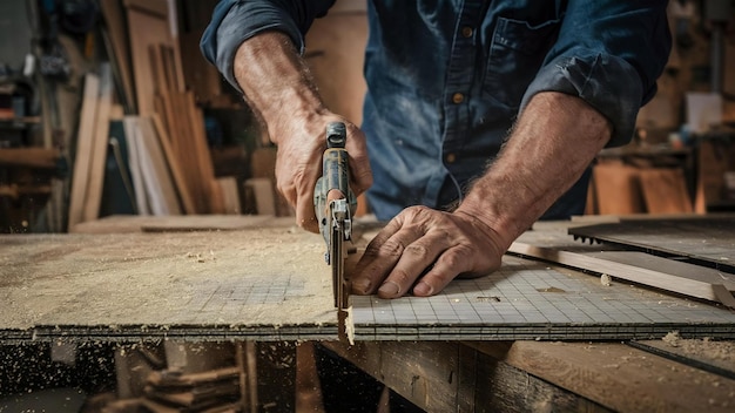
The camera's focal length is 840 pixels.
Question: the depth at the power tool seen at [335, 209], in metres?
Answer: around 0.919 metres

